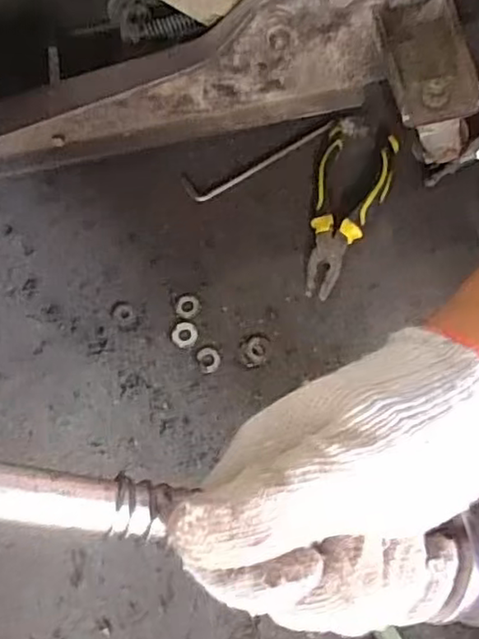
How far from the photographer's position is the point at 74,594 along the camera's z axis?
1.826ft

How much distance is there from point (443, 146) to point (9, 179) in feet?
1.468

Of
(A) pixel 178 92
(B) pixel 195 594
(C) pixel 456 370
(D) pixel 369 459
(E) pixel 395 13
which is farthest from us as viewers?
(A) pixel 178 92

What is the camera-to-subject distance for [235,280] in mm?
641

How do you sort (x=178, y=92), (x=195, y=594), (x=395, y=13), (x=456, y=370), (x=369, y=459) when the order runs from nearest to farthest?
(x=369, y=459)
(x=456, y=370)
(x=195, y=594)
(x=395, y=13)
(x=178, y=92)

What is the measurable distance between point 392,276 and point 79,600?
39.2 centimetres

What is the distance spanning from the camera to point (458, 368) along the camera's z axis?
0.224 metres

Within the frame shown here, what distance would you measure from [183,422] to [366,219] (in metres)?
0.263

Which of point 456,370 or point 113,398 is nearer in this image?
point 456,370

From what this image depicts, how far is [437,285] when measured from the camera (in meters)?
0.619

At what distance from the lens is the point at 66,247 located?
0.675m

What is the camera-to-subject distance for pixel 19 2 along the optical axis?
72.7 centimetres

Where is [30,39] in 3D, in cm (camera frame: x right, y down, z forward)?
(-24.3, -32.6, 76.1)

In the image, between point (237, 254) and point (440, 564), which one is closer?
point (440, 564)

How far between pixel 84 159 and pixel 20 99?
98mm

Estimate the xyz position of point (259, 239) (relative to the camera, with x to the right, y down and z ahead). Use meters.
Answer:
(0.020, -0.081, 0.657)

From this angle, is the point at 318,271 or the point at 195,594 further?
the point at 318,271

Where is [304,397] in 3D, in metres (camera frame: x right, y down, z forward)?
(0.023, 0.027, 0.229)

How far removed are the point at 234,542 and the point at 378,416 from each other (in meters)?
0.059

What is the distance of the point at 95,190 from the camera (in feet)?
2.271

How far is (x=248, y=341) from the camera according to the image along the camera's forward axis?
616mm

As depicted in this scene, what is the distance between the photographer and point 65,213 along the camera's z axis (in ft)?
2.258

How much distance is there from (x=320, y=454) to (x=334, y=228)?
0.456 m
